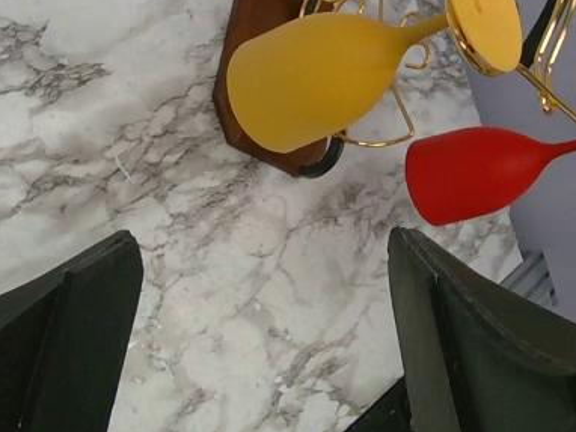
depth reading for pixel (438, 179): 20 inches
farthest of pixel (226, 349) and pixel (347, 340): pixel (347, 340)
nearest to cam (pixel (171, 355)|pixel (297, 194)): pixel (171, 355)
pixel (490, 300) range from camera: 4 inches
